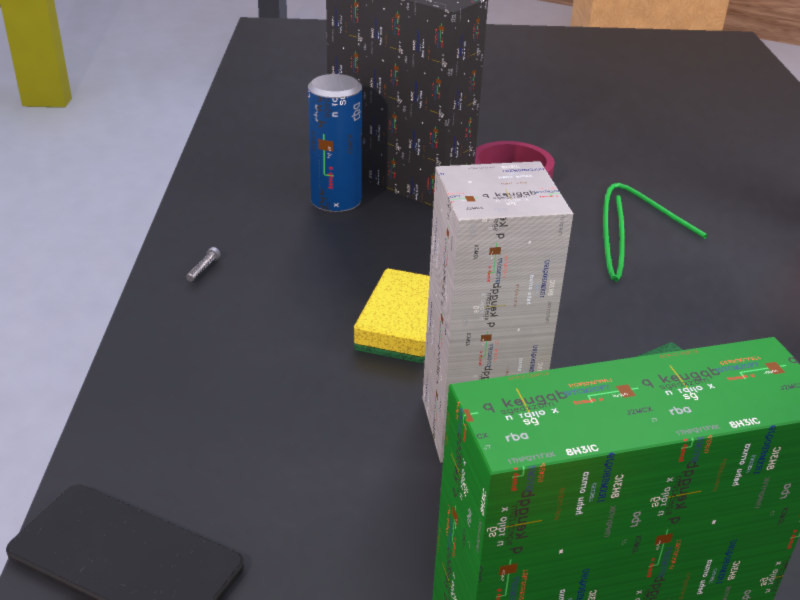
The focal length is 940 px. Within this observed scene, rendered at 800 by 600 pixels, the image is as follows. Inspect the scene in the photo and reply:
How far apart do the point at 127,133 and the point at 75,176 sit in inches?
11.82

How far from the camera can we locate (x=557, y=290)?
60.7 cm

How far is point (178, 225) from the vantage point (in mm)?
947

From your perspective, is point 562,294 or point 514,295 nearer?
point 514,295

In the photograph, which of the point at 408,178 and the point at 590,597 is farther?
the point at 408,178

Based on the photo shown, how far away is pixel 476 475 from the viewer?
0.402 meters

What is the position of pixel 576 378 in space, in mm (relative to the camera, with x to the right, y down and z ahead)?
(82, 36, 433)

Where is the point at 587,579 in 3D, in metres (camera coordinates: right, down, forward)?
(0.088, 0.131, 0.440)

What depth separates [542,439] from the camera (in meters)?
0.399

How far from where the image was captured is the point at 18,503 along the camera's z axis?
5.375ft

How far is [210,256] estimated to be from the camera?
0.883 metres

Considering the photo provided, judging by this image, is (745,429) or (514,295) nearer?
(745,429)

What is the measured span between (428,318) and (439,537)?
0.232m

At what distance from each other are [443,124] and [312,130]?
0.131 meters

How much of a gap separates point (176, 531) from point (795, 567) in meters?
0.405

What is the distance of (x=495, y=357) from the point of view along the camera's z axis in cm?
63.1

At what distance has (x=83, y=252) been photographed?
2.313 m
